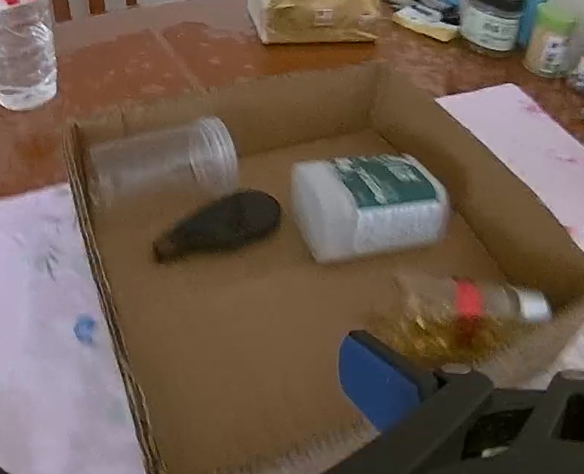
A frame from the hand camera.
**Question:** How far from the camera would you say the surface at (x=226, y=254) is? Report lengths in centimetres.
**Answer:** Somewhere near 33.4 centimetres.

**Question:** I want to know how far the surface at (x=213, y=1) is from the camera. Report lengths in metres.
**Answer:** I'd say 0.625 metres.

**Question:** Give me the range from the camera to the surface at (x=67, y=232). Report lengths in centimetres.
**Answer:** That's 34.5 centimetres.

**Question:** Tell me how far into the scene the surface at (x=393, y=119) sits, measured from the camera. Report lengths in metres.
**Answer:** I'd say 0.416 metres.

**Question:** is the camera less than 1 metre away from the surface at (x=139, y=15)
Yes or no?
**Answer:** Yes

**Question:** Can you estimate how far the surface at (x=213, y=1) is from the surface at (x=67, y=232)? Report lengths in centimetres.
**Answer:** Straight line: 40.3 centimetres.

